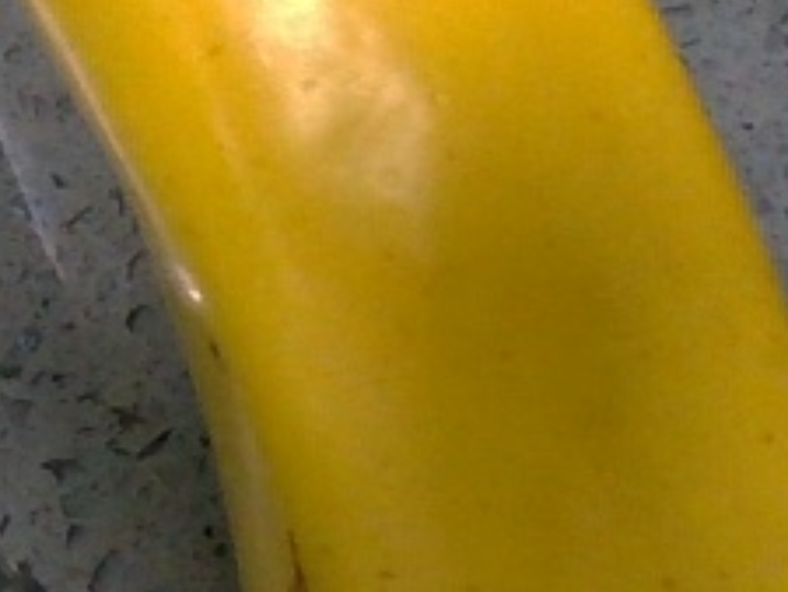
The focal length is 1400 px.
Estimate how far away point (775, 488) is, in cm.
7.7
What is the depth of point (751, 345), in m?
0.079
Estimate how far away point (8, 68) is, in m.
0.115
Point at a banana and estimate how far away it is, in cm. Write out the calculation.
Location: (394, 127)
Edges: (123, 175), (653, 4)
Apparent size = sqrt((653 - 123)**2 + (175 - 4)**2) = 557 px
True size ~ 3.3 cm
Distance = focal length * true size / apparent size = 1400 * 3.3 / 557 = 8.3 cm
